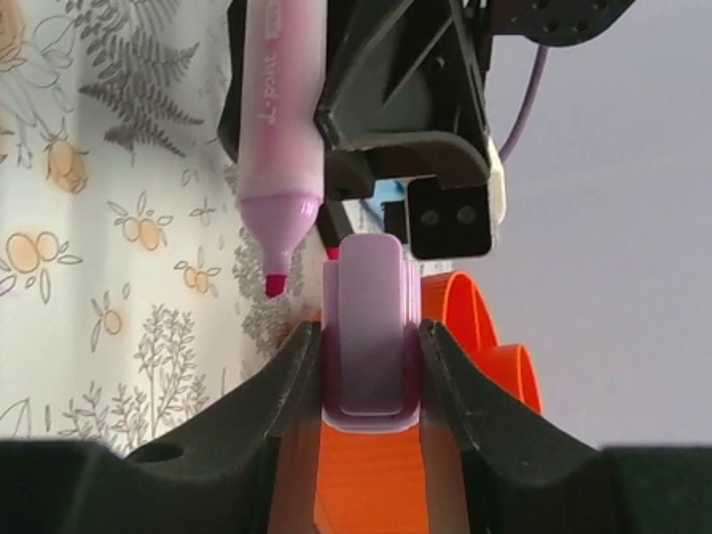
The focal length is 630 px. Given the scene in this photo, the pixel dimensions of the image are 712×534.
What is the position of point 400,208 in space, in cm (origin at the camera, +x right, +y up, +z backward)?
(2.3, 3.0, -31.8)

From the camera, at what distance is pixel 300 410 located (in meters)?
0.095

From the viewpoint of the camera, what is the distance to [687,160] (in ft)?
2.195

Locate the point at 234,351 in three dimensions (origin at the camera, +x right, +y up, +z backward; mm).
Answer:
(-57, -40, -298)

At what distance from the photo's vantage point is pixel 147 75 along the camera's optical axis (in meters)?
0.275

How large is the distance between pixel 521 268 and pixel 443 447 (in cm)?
66.7

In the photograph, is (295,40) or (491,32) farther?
(491,32)

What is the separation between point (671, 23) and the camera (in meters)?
0.704

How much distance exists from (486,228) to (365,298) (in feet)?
0.537

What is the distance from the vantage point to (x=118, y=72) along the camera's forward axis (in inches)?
10.13

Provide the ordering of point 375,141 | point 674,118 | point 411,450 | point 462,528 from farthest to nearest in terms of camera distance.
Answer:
point 674,118 > point 411,450 > point 375,141 > point 462,528

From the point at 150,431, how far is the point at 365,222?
0.285 m

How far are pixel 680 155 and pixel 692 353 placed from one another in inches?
8.50

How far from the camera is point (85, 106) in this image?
0.237 metres

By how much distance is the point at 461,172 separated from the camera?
0.838 feet

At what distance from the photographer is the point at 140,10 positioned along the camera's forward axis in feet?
0.914

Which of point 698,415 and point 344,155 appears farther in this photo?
point 698,415

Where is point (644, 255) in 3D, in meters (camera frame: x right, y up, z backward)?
(0.315, 0.012, -0.670)

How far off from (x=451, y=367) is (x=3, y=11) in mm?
197

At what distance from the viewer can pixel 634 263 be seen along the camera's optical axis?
673 mm

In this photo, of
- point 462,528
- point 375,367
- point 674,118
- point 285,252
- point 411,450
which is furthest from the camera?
point 674,118

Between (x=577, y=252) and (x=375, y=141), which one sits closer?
(x=375, y=141)

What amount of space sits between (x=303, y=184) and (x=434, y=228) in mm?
152
